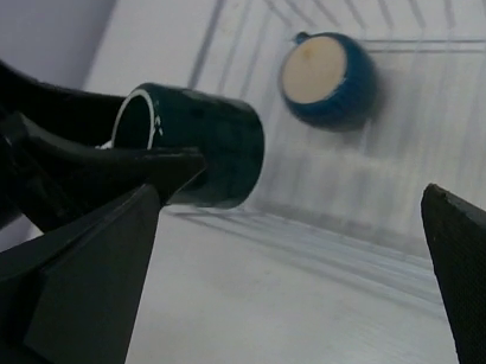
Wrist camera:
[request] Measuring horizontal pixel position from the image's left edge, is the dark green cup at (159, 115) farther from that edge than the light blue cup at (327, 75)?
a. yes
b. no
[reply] b
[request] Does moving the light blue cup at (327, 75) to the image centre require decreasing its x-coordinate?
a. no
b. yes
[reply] b
